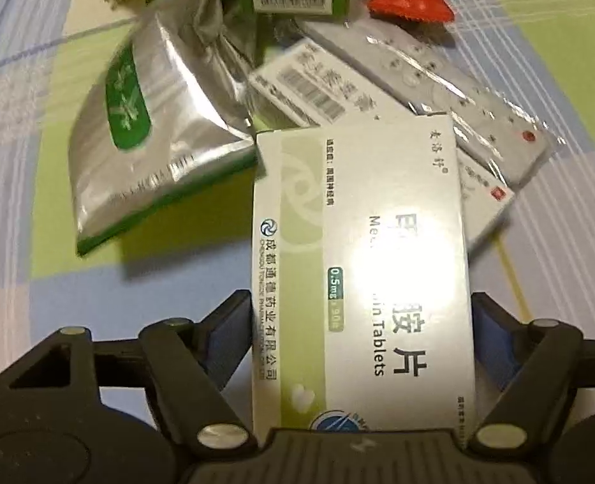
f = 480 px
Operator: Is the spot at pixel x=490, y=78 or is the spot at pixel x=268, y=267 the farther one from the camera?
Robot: the spot at pixel x=490, y=78
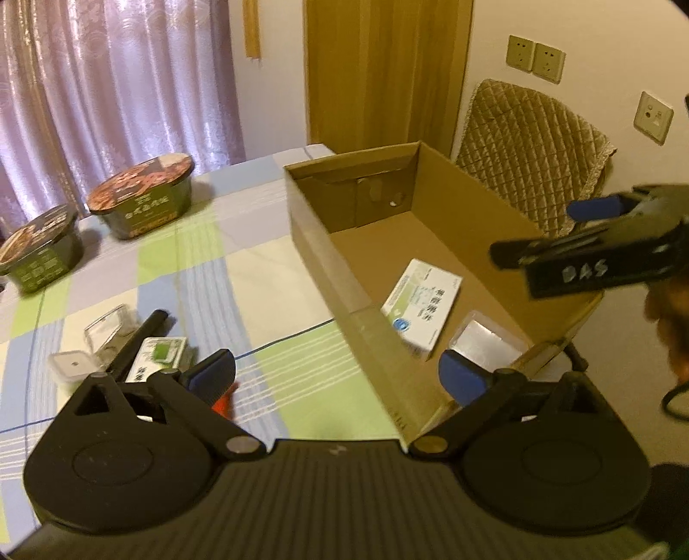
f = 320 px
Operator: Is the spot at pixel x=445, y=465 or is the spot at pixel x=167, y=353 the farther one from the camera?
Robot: the spot at pixel x=167, y=353
